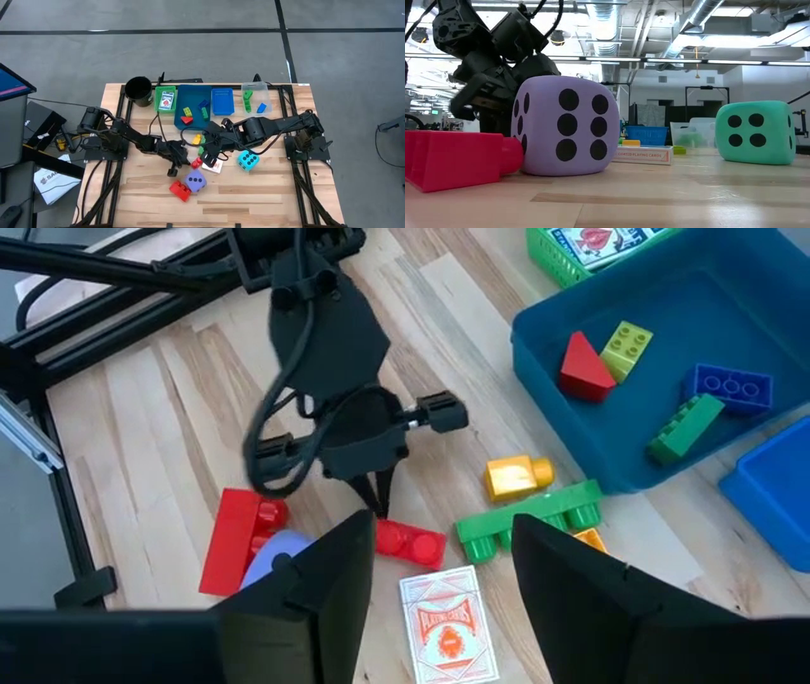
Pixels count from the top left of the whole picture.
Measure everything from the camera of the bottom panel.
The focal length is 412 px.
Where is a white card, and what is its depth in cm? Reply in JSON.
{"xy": [442, 620], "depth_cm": 34.3}
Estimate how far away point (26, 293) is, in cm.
52.5
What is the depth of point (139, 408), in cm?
46.0
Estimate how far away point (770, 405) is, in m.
0.360
